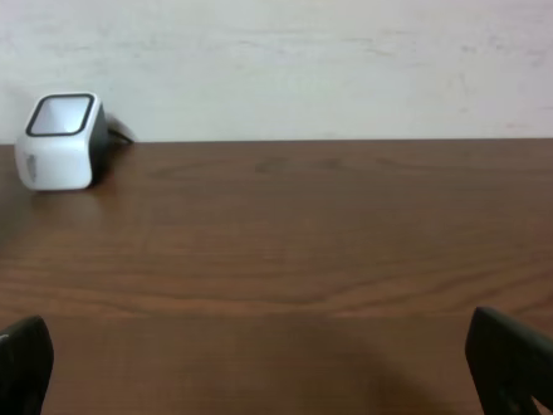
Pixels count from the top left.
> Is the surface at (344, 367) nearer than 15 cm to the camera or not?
No
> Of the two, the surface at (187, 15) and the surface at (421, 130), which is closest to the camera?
The surface at (187, 15)
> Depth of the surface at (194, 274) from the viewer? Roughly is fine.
Roughly 36 cm
